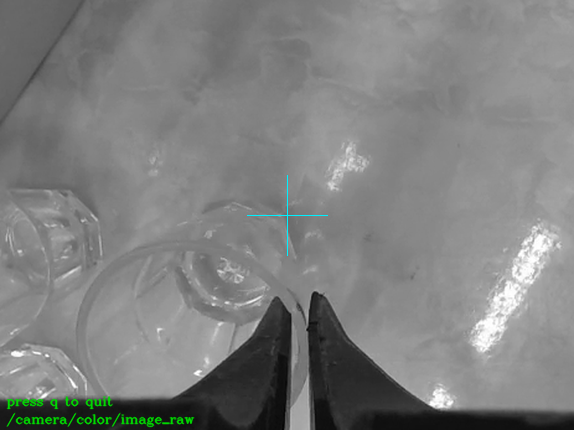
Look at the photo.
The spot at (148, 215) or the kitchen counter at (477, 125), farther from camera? the spot at (148, 215)
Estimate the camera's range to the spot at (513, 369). 187 mm
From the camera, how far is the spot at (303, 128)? 191 mm
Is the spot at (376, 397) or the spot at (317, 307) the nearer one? the spot at (376, 397)
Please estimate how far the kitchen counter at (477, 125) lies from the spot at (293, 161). 71 mm
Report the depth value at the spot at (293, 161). 194 mm
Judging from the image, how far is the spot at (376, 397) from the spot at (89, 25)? 189 mm
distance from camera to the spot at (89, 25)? 202 mm
